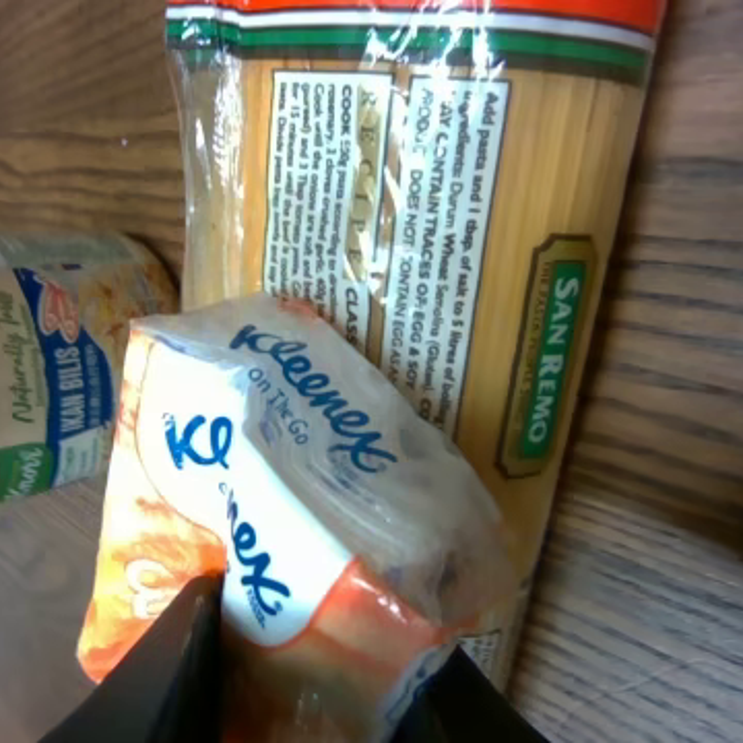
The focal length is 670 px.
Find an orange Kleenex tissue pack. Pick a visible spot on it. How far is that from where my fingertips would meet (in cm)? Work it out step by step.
Where the fingertips would meet: pixel (302, 615), depth ≈ 9.5 cm
Orange Kleenex tissue pack: pixel (289, 486), depth ≈ 7.4 cm
Ahead = object depth - fingertip depth = 7.4 - 9.5 = -2.1 cm
Right of the fingertips ≈ -0.1 cm
Down from the fingertips ≈ -2.2 cm
Distance = √(ahead² + right² + down²) = √((-2.1)² + (-0.1)² + (-2.2)²) = 3.0 cm
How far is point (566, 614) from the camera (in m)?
0.113
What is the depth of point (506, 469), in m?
0.092
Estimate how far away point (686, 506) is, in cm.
9.8
